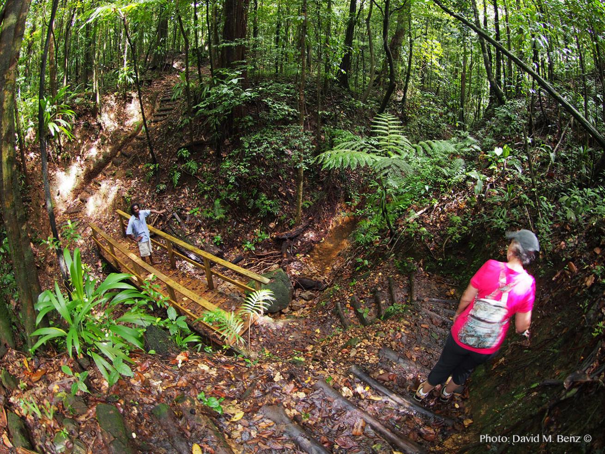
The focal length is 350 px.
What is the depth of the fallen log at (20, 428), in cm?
237.3
